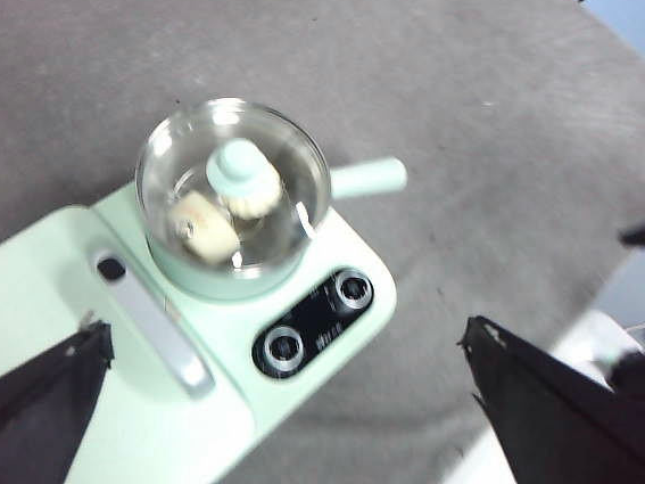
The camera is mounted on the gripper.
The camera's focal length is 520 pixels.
Input: Would lining up on the lid mean heading right?
Output: No
Input: How far ahead, along the approach direction, is the lid from the gripper fingers? Tell me briefly.
Output: I'd say 26.5 centimeters.
